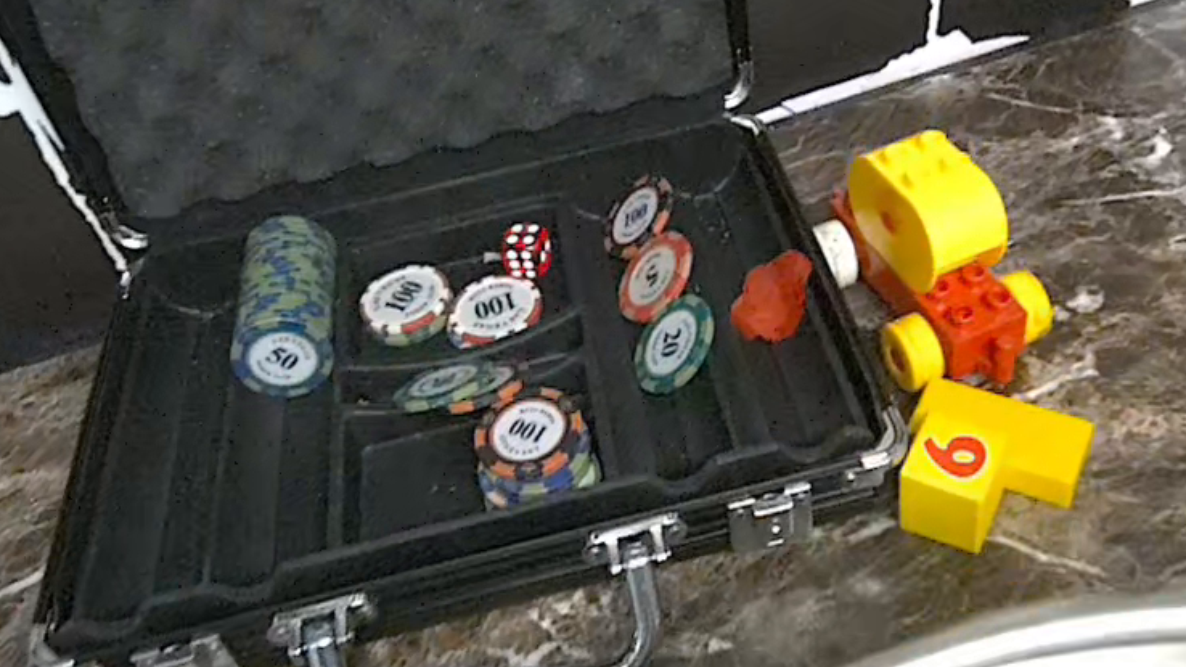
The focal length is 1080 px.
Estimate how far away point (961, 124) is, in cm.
53.7
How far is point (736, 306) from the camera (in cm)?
43.4
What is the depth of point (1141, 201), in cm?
48.1
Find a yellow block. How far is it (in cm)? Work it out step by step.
Location: (987, 446)
Opposite edges: (908, 451), (1072, 498)
Apparent size = √((1072 - 908)² + (498 - 451)²) = 171 px
Physical size ≈ 6.0 cm
Distance = focal length × physical size / apparent size = 1080 × 6.0 / 171 = 37.9 cm
